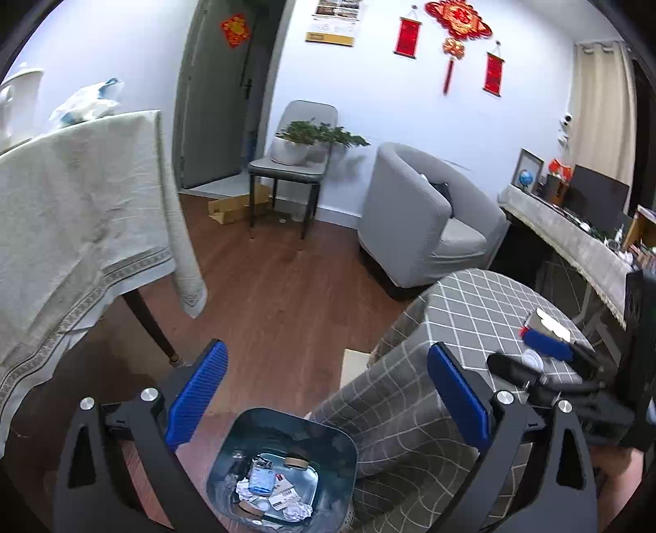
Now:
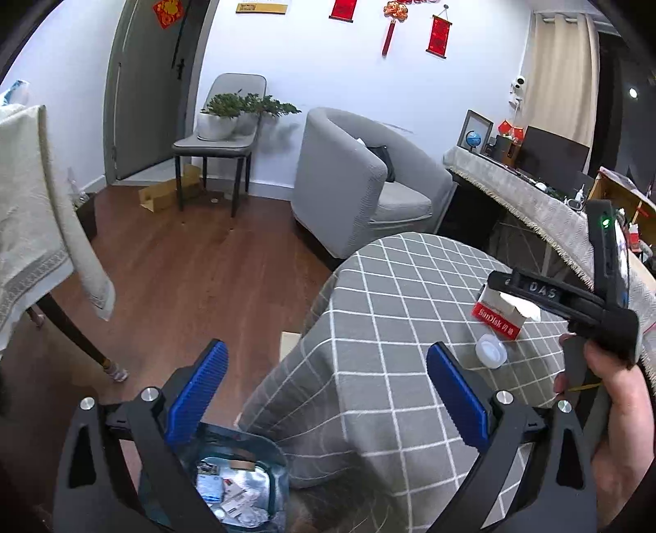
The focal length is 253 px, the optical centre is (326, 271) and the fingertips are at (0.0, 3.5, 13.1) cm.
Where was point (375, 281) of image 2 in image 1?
[453, 305]
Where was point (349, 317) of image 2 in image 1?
[439, 328]
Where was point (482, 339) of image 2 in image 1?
[525, 353]
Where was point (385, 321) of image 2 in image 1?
[462, 333]
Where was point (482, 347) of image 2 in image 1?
[526, 358]
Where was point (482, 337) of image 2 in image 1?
[526, 351]
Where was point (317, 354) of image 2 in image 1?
[416, 354]
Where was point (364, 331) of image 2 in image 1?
[449, 340]
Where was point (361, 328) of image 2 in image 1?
[447, 338]
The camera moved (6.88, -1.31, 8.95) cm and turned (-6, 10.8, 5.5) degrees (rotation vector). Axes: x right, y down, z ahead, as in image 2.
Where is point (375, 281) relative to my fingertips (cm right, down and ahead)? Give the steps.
In image 1: (453, 305)
Lens distortion: too large to triangulate
Depth by eye ≈ 28.0 cm
Right of the camera = (x − centre x) × depth / focal length = (375 − 326) × 28.0 / 253 = 5.4 cm
Down from the camera = (y − centre y) × depth / focal length = (281 − 271) × 28.0 / 253 = 1.1 cm
Offset = (right, down, depth) − fingertips = (5.4, 1.1, 28.0) − (0.0, 3.5, 13.1) = (5.4, -2.4, 14.9) cm
Between the fingers? no
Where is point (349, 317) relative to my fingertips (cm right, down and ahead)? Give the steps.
In image 1: (439, 328)
Lens distortion: too large to triangulate
Depth by eye ≈ 22.8 cm
Right of the camera = (x − centre x) × depth / focal length = (349 − 326) × 22.8 / 253 = 2.1 cm
Down from the camera = (y − centre y) × depth / focal length = (317 − 271) × 22.8 / 253 = 4.1 cm
Offset = (right, down, depth) − fingertips = (2.1, 4.1, 22.8) − (0.0, 3.5, 13.1) = (2.1, 0.6, 9.7) cm
Between the fingers? no
